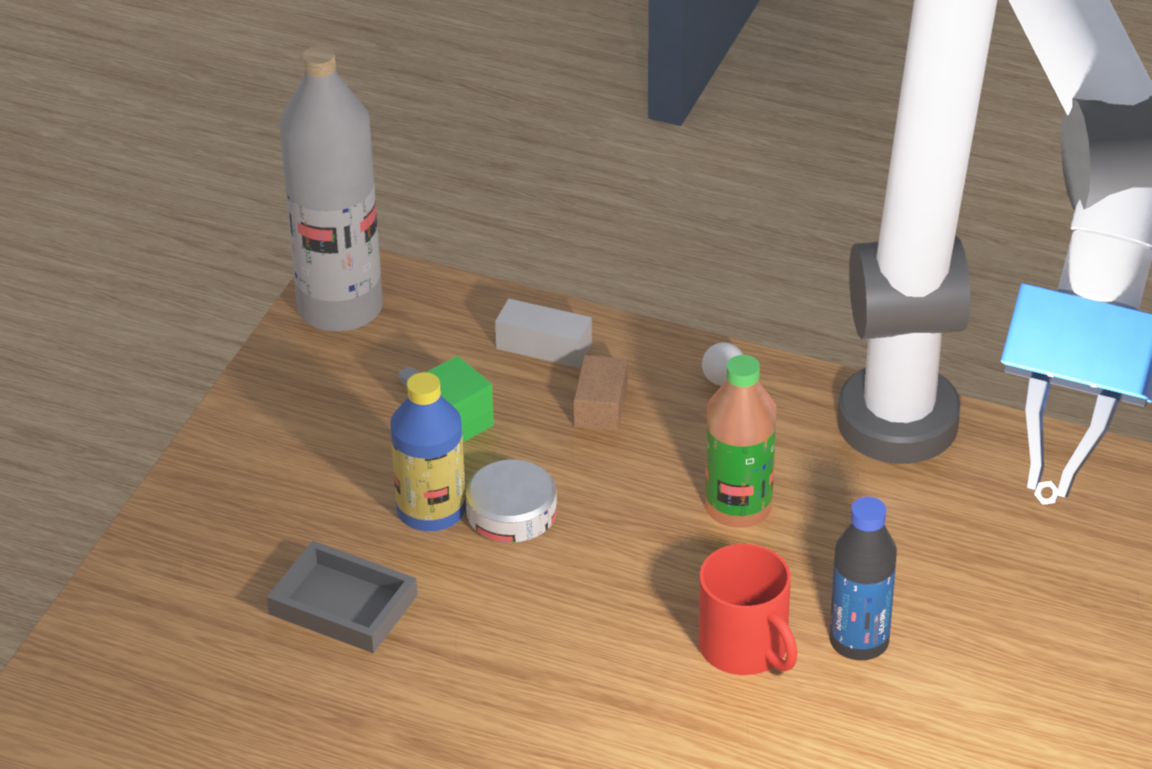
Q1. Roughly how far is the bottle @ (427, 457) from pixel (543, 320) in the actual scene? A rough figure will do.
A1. The 3D distance between the bottle @ (427, 457) and pixel (543, 320) comes to 29 centimeters.

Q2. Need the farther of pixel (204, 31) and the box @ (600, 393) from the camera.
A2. Out of pixel (204, 31) and the box @ (600, 393), the one further from the camera is pixel (204, 31).

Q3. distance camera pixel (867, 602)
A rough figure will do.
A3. In this image, the depth of pixel (867, 602) is roughly 263 centimeters.

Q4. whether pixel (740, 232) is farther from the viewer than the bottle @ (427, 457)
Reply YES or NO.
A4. YES

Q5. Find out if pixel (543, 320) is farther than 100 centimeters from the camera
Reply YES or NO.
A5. YES

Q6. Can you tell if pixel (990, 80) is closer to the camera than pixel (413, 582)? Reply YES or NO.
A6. NO

